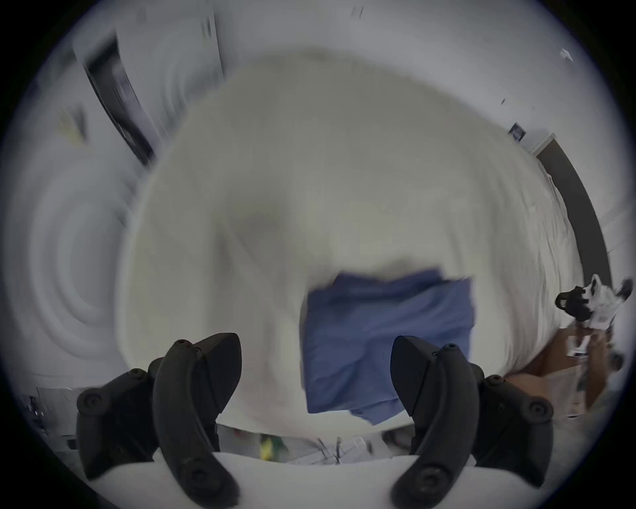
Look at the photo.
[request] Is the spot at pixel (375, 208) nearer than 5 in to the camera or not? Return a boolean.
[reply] false
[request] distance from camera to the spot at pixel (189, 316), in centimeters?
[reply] roughly 20.7 cm
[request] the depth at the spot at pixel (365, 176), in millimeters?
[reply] roughly 272 mm
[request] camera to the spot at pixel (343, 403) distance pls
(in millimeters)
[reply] roughly 186 mm
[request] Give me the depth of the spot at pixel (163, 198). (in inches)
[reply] roughly 9.7 in
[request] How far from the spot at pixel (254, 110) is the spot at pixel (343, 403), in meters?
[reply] roughly 0.535 m
